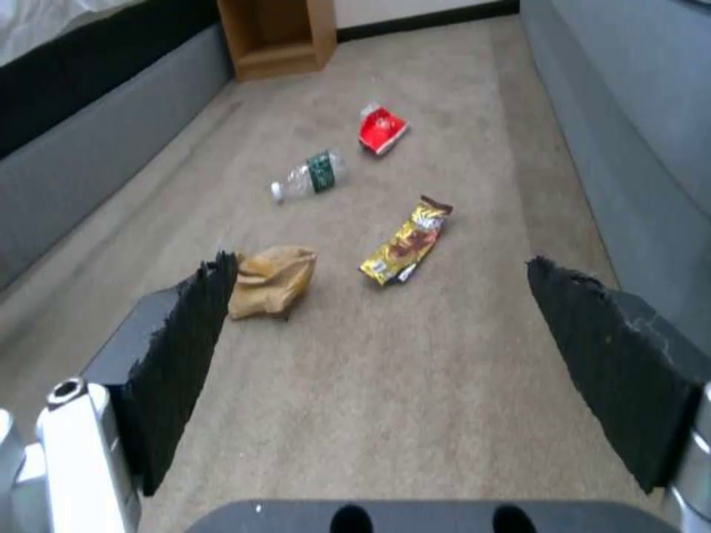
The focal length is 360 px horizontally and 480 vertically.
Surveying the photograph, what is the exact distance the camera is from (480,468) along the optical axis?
41.7 cm

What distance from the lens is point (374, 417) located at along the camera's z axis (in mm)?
481

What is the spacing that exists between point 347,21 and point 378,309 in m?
1.453

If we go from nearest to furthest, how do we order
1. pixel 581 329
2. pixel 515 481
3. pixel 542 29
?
1. pixel 581 329
2. pixel 515 481
3. pixel 542 29

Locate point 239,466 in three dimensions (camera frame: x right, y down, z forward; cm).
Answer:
(-15.2, 19.3, 47.1)

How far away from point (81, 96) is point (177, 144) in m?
0.296

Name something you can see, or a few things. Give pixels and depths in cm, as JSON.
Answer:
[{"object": "bottle", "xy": [310, 176], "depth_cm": 85.7}, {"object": "crumpled paper bag", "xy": [270, 280], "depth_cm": 62.0}, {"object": "red packet", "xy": [381, 129], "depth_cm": 95.2}, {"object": "yellow-brown wrapper", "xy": [408, 240], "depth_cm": 68.4}]

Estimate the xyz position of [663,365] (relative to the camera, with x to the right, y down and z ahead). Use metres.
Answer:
(0.064, 0.015, 0.075)

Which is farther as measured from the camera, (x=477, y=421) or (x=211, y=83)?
(x=211, y=83)

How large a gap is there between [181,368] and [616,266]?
0.627 m

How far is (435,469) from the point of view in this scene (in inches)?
16.73

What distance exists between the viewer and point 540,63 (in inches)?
41.57

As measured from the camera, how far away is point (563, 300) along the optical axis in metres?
0.107

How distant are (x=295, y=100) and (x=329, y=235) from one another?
740 mm

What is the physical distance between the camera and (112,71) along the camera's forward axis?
111.5 centimetres

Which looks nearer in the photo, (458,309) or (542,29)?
(458,309)

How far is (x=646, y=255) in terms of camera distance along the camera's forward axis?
0.444 metres

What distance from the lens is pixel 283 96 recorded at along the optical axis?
1398 mm
